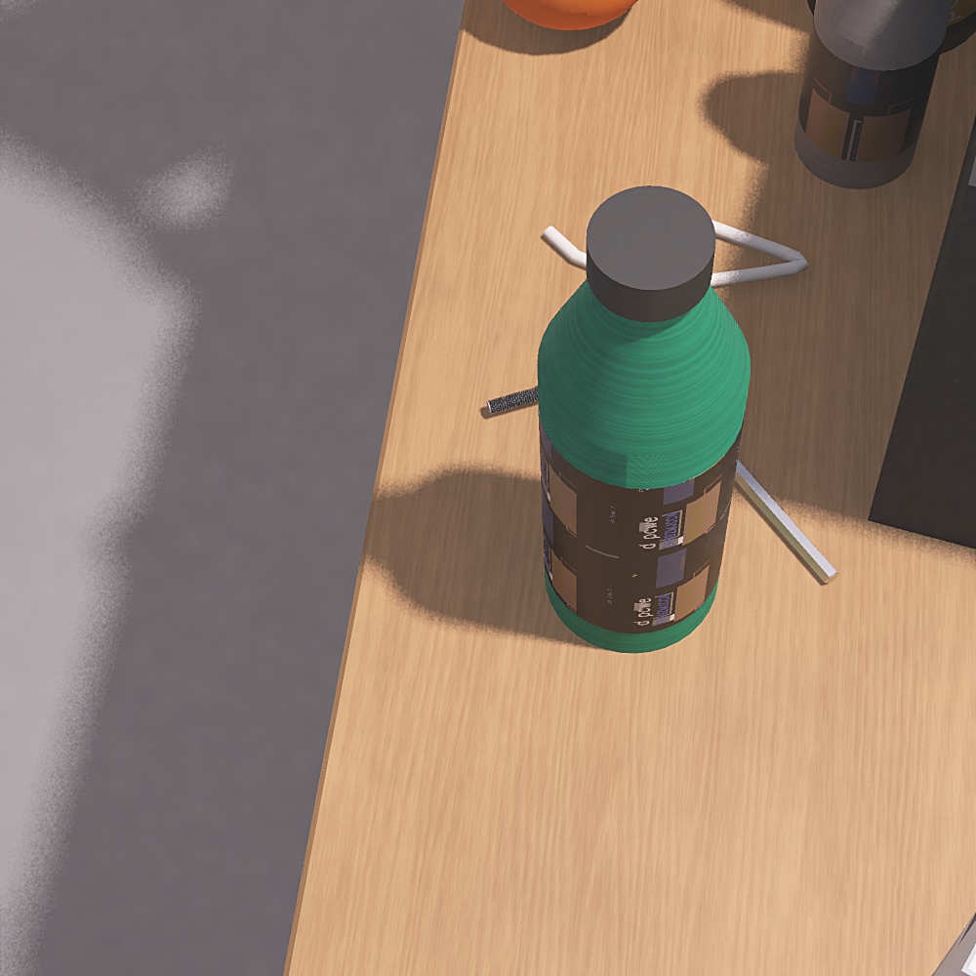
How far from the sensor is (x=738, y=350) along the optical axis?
17.84 inches

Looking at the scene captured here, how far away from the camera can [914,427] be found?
20.57 inches

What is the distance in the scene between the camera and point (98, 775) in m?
1.363

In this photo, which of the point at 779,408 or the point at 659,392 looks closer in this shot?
the point at 659,392

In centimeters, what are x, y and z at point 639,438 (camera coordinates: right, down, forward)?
(3.8, -1.2, 44.7)

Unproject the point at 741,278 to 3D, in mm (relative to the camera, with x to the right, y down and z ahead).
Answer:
(87, -72, 619)

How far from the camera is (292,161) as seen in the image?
1.644m

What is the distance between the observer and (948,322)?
47.5 cm

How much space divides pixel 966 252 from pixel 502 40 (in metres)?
0.282

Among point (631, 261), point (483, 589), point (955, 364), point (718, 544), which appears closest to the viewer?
point (631, 261)

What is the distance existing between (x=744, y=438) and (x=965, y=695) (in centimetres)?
11.0

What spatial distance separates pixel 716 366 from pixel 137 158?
4.256 ft

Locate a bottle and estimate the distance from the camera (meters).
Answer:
(640, 427), 0.445 meters

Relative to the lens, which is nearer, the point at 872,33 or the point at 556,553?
the point at 556,553

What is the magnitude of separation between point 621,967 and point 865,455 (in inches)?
7.35

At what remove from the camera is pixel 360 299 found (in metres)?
1.566

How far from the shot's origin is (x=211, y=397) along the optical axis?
152.3cm

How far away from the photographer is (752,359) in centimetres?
60.8
